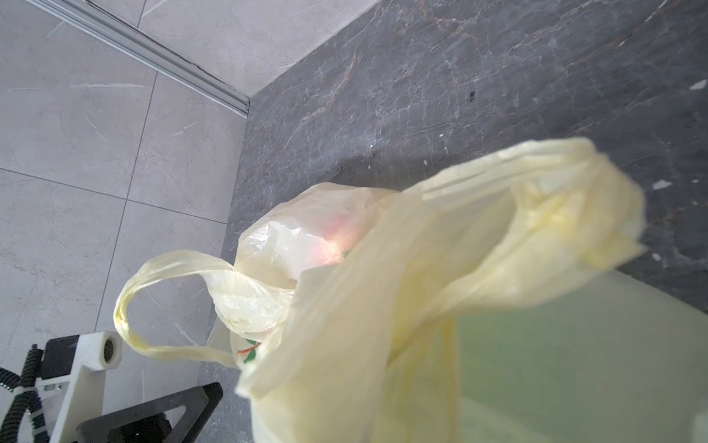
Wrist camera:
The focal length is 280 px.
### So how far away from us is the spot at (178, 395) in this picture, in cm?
21.0

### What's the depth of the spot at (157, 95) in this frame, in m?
0.570

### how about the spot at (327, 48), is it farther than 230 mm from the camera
yes

